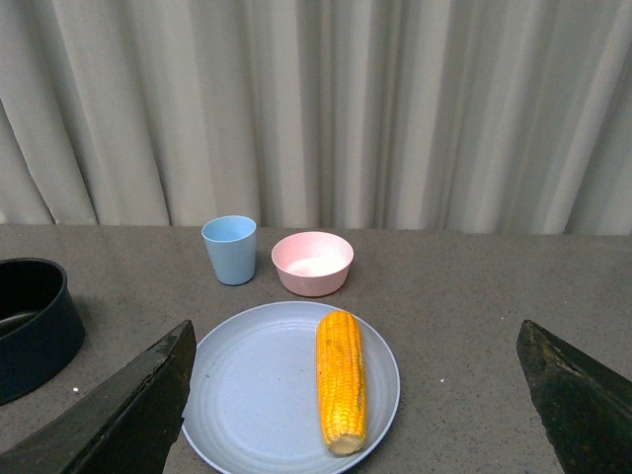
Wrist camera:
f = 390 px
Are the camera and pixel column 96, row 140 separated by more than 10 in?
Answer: yes
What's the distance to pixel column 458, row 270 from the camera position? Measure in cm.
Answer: The camera is 61.1 cm from pixel column 458, row 270.
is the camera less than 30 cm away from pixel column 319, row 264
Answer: no
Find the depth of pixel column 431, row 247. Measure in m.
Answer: 0.675 m, roughly.
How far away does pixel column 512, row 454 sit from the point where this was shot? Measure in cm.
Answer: 35.3 cm.
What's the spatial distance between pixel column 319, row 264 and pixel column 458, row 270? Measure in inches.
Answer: Around 8.5 in, point to point.
